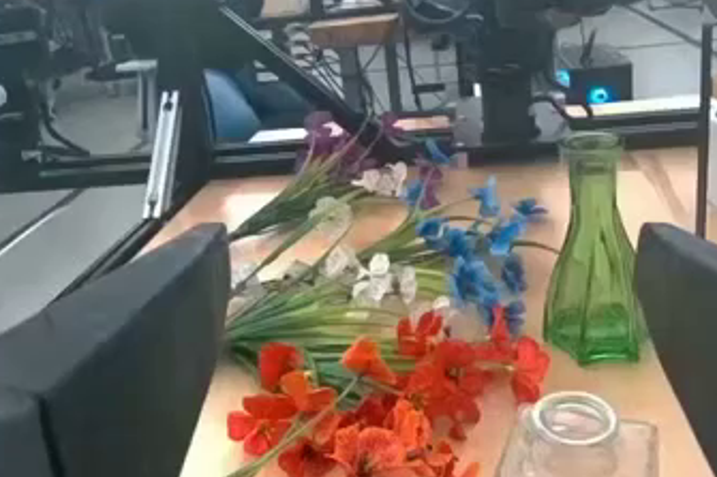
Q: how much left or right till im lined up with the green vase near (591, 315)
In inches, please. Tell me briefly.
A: 4.4 inches to the right to line up with the green vase near (591, 315).
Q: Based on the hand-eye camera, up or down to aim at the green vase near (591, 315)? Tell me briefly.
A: Down.
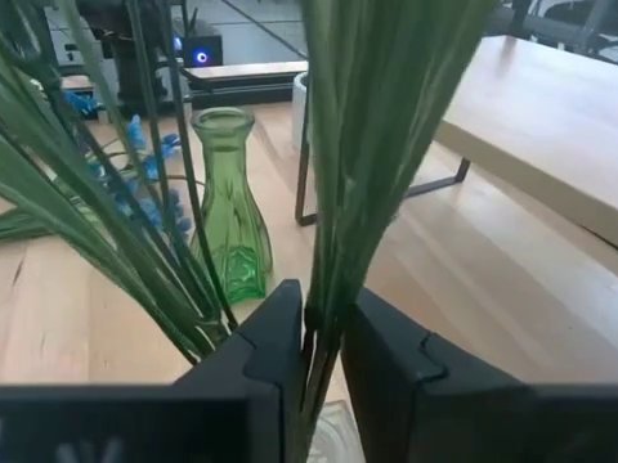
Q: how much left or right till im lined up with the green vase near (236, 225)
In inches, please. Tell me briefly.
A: 1.7 inches to the left to line up with the green vase near (236, 225).
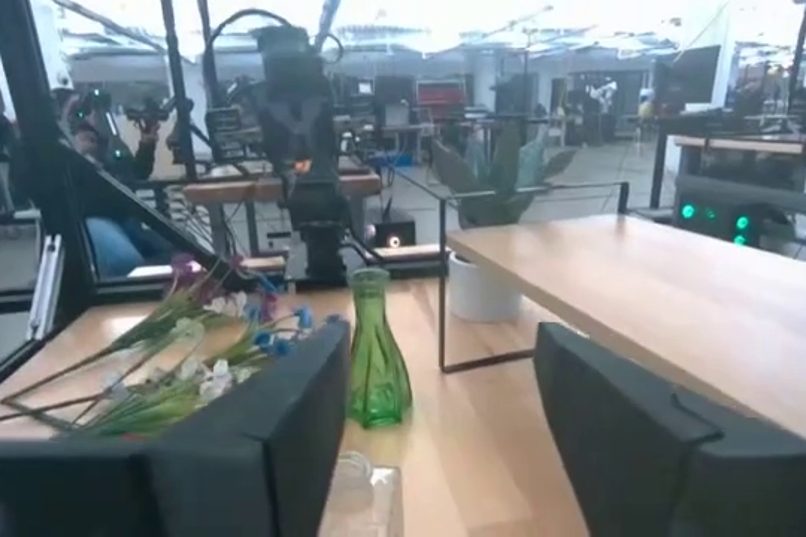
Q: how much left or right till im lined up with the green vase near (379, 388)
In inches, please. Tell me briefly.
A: 1.1 inches to the left to line up with the green vase near (379, 388).
